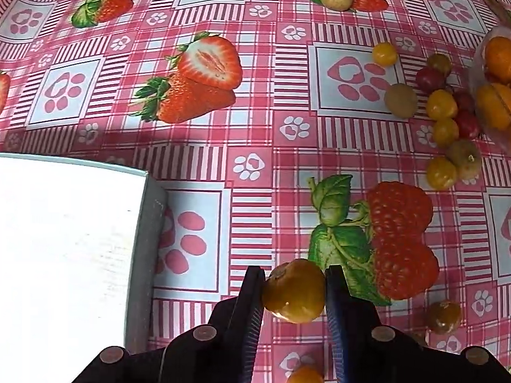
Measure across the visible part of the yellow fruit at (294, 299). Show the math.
Physical span ≈ 2.5 cm
Endpoints: (294, 259), (294, 323)
Span in the image = 323 - 259 = 64 px
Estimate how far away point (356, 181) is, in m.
0.193
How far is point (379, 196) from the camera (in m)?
0.191
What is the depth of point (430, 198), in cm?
19.4
